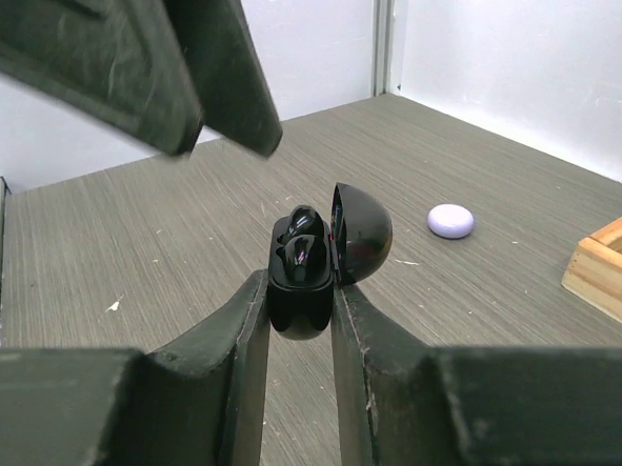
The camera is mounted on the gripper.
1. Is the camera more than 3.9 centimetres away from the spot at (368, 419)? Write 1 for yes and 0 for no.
1
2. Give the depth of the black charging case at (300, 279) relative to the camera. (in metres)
about 0.120 metres
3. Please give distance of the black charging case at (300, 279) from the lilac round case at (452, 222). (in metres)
about 0.360 metres
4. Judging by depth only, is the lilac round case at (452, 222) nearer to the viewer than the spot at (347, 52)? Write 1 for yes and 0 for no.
1
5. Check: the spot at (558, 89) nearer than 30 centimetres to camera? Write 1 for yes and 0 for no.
0
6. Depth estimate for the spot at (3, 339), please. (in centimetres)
about 36.7 centimetres
